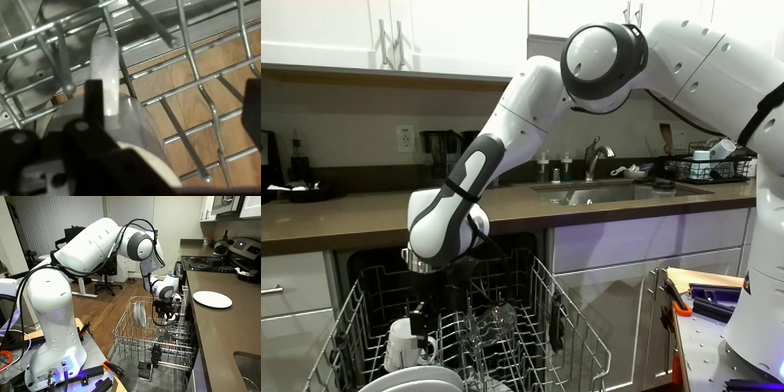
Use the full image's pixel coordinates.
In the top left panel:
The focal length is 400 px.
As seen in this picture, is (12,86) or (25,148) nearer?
(25,148)

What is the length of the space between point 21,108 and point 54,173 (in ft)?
0.589

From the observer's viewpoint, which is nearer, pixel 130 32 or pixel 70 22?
pixel 70 22

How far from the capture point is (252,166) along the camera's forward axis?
44.29 inches

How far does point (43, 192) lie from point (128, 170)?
34mm

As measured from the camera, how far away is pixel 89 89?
0.498 ft

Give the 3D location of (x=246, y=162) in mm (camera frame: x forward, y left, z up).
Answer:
(1117, -314, -172)

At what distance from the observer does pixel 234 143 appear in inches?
42.93

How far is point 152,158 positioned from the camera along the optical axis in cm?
17.9

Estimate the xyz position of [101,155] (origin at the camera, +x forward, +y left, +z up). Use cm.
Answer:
(10.3, 0.8, -1.5)

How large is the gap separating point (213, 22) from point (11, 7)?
1.140 ft

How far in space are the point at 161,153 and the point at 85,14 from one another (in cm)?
9.0

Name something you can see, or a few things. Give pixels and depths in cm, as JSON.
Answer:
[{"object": "mug", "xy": [138, 126], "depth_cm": 20.8}]

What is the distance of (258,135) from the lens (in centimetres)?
16.1

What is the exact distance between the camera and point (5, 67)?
0.261 m

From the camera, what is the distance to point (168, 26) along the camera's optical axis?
67.5cm

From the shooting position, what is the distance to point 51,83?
27.9 cm

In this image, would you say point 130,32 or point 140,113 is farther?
point 130,32
